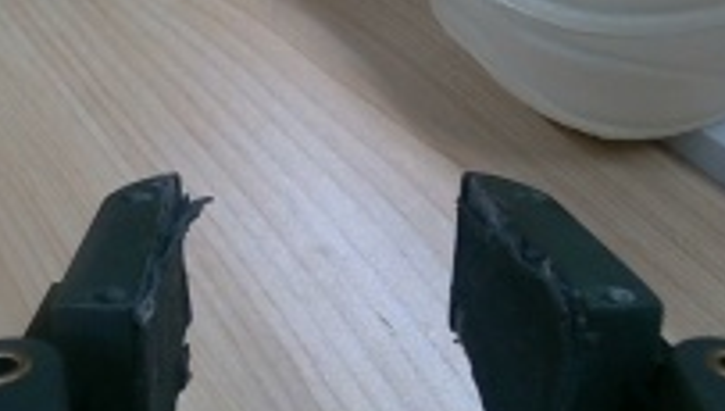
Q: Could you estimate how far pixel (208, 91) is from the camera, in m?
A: ~0.233 metres.
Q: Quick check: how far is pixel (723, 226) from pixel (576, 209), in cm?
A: ~3.4 centimetres.
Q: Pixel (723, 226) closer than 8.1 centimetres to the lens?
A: No.
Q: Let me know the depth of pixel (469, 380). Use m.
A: ~0.183 metres.
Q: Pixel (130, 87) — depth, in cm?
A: ~23.6 centimetres.
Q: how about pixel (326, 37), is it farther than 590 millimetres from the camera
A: No.
